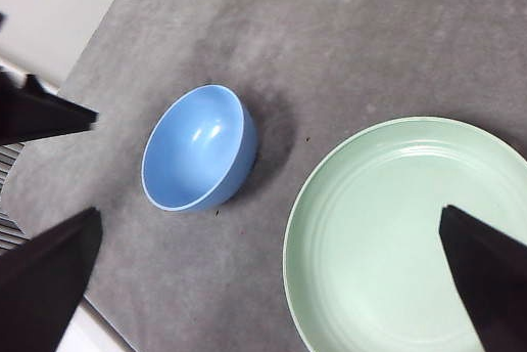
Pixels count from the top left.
wrist cam says up or down from the gripper axis for the plate near (424, 239)? -> Down.
from the fingertips, is the bowl near (197, 148) under 10 inches away
Return a boolean. -> False
How far must I push the gripper forward so the fingertips line up with the plate near (424, 239) (inches)? Round it. -> Roughly 7 inches.
left or right to line up w/ the plate near (424, 239)? -> Right.
